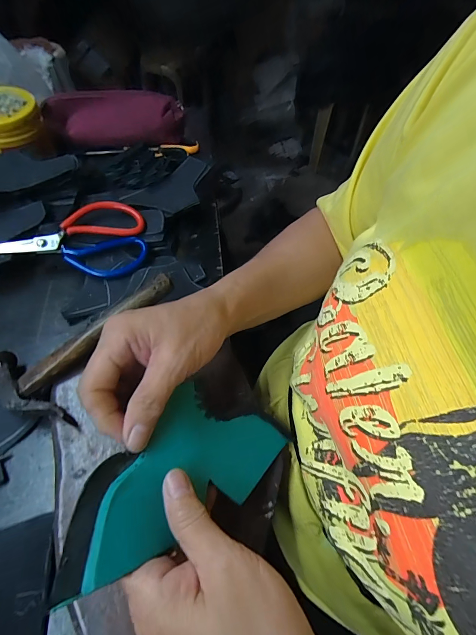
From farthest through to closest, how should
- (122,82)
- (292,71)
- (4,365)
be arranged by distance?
1. (122,82)
2. (292,71)
3. (4,365)

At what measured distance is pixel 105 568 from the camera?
6.38 inches

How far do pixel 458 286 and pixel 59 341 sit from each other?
1.183 feet

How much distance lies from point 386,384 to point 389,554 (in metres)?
0.087

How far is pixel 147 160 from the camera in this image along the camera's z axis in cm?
52.6

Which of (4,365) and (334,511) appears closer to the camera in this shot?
(334,511)

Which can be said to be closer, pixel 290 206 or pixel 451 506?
pixel 451 506

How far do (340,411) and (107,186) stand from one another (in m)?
0.434

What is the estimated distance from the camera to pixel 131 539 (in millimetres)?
178

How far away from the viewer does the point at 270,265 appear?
0.295 meters

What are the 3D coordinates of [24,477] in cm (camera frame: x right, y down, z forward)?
(-18.1, 13.4, 28.1)

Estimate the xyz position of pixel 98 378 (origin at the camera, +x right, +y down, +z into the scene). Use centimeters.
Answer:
(-8.6, 3.7, 20.4)

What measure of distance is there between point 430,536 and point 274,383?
0.201 meters

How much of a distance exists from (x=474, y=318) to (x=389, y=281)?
4.9 centimetres

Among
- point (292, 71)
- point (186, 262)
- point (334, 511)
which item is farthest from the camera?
point (292, 71)

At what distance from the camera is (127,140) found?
54.8cm

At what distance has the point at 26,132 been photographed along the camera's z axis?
1.506 feet

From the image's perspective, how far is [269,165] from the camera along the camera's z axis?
178.9 cm

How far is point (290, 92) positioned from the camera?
166.1 centimetres

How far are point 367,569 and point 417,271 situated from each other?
0.170m

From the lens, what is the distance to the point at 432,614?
0.503ft

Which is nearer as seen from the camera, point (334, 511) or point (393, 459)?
point (393, 459)

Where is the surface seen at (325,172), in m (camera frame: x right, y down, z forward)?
(0.487, -0.819, 1.813)
